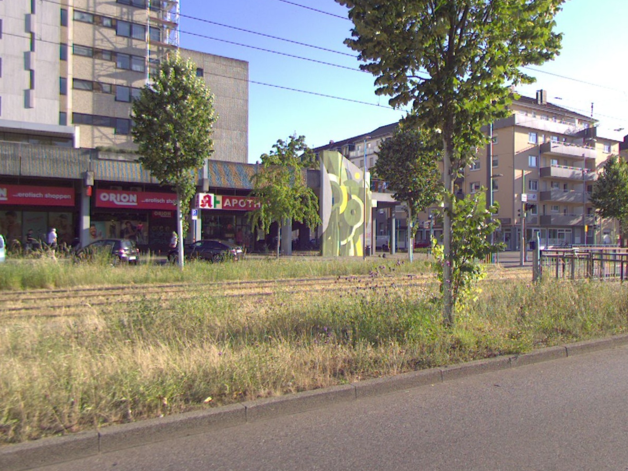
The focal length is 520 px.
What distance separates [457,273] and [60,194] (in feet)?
105

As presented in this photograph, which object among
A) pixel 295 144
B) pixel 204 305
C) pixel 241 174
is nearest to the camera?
pixel 204 305

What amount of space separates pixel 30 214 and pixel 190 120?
26.3 m

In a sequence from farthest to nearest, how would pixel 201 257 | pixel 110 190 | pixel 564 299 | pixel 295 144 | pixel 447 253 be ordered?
pixel 295 144, pixel 110 190, pixel 201 257, pixel 564 299, pixel 447 253

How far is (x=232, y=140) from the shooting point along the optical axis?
2348 inches

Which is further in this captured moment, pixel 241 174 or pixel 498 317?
pixel 241 174

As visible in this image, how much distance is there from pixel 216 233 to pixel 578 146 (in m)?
45.0

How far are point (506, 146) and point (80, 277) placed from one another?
53800 mm

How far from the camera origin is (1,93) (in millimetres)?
40121

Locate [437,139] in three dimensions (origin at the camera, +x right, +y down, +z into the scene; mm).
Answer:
(1759, -1306, 7210)

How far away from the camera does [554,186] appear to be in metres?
59.4

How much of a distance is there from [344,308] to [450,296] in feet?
4.94

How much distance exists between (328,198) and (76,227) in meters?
19.0

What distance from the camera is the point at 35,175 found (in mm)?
38180

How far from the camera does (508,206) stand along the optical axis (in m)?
58.2

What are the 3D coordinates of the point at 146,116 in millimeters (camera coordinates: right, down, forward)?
(-5366, -3701, 17146)

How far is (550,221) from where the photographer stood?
61.9 meters

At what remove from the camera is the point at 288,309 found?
299 inches

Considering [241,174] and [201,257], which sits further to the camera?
[241,174]

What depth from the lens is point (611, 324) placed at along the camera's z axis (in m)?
7.08

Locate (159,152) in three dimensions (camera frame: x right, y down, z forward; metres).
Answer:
(-4.97, -2.62, 17.28)

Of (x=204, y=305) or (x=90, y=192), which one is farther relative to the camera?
(x=90, y=192)

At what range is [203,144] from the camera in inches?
686
